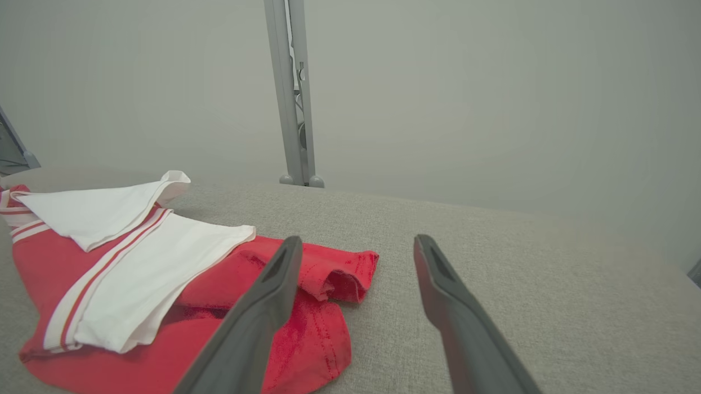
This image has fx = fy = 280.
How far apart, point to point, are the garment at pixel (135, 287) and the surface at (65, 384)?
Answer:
roughly 6.5cm
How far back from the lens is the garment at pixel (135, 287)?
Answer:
roughly 18.9cm
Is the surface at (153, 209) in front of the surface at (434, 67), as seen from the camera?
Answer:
yes
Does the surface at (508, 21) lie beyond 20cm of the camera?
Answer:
yes
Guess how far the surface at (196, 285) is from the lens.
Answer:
roughly 17.8cm
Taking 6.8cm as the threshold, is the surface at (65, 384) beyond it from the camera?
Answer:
yes
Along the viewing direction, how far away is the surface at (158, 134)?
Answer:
roughly 74.8cm
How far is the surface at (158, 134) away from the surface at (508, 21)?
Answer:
roughly 82.6cm
